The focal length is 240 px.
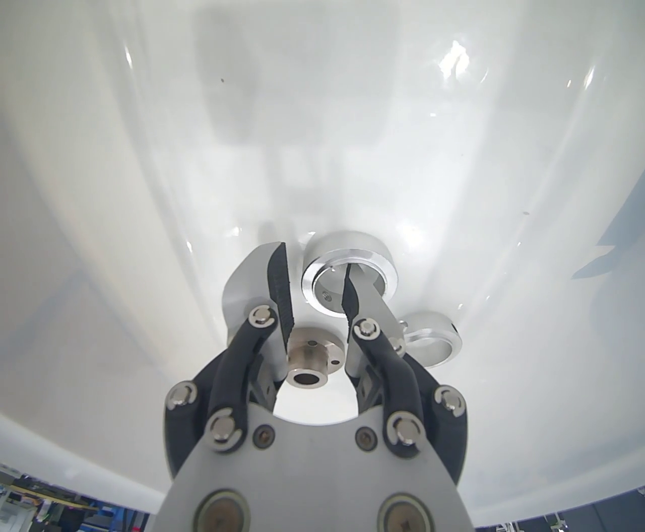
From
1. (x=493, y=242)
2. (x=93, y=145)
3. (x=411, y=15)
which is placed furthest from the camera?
(x=493, y=242)

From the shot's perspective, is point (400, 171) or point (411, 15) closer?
point (411, 15)

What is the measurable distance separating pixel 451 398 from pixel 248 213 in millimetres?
110

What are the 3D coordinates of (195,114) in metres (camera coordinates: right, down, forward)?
(-0.046, -0.061, 0.091)

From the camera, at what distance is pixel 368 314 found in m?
0.097

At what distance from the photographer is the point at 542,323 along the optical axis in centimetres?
15.9

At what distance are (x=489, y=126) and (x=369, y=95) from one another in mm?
49

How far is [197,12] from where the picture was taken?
0.072 m

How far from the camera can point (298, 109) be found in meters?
0.089

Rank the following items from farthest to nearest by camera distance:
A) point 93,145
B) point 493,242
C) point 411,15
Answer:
point 493,242 > point 93,145 > point 411,15

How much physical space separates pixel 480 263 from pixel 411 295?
0.134ft

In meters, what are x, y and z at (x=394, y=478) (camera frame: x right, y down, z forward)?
(0.018, 0.046, 0.051)

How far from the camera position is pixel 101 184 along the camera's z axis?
10.9 cm

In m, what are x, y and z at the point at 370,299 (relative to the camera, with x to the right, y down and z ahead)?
(0.024, 0.013, 0.104)

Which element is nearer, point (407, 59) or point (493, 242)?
point (407, 59)

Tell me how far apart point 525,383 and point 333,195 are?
0.268 metres

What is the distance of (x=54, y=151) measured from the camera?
10.0 cm

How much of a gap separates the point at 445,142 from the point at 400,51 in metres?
0.037

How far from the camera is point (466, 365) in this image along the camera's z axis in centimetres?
19.3

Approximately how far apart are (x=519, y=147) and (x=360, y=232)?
0.243 ft

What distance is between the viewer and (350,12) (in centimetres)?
7.1

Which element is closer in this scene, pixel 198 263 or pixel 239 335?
pixel 239 335

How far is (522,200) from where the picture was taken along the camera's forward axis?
10.7 cm
